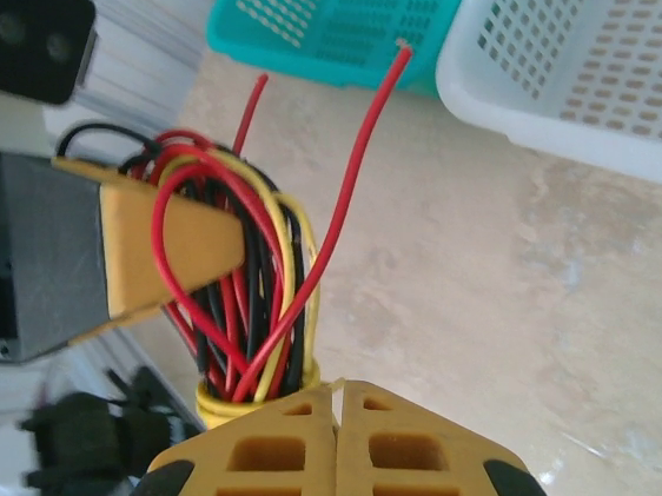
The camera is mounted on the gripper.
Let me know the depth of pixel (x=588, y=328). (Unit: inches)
Around 11.8 in.

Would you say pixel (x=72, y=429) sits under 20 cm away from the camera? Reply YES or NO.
NO

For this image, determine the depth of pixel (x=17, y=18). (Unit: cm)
Approximately 14.5 cm.

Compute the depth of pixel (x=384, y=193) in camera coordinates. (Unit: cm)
It's 41.3 cm away.

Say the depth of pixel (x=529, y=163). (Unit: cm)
That's 34.1 cm.

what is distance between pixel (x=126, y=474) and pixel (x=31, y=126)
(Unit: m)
0.392 m or so.

